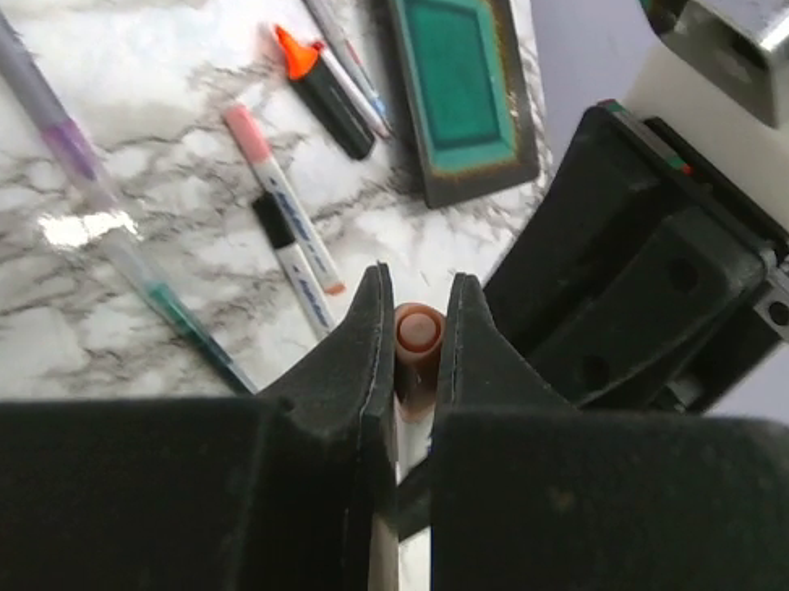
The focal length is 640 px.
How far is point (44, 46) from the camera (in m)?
0.257
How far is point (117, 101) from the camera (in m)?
0.282
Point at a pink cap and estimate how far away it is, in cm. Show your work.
Position in the image: (250, 138)
Edge pixels: (232, 105), (262, 161)
Size in the image = sqrt((262 - 232)**2 + (161 - 105)**2) = 64 px
Real size ~ 3.3 cm
Distance from the camera = focal length * real size / size in the image = 640 * 3.3 / 64 = 33.0 cm
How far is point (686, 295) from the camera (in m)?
0.139
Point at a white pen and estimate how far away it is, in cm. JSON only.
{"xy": [294, 263], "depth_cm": 35.1}
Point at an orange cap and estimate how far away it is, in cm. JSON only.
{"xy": [300, 57], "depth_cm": 36.9}
